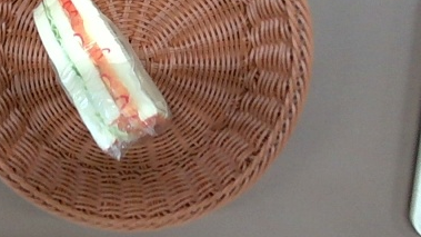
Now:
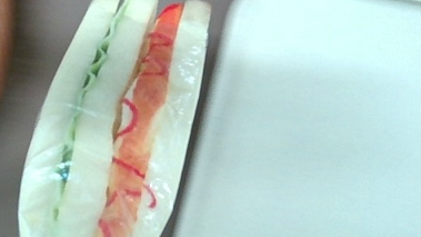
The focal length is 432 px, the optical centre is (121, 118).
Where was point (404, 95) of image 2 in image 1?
out of view
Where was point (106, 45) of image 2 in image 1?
out of view
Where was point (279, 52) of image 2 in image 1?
out of view
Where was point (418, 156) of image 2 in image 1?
out of view
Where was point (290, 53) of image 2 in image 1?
out of view
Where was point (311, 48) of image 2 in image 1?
out of view
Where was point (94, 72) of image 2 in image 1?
out of view
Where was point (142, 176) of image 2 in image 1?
out of view
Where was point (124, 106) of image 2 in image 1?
out of view
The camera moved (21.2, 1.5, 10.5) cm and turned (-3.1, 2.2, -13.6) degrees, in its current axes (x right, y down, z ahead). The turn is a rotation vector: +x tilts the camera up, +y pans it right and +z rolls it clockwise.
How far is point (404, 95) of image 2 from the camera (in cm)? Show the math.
In image 1: out of view, so can't triangulate
Depth by eye ≈ 29.3 cm
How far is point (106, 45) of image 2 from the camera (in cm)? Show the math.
In image 1: out of view, so can't triangulate
Depth by eye ≈ 14.1 cm
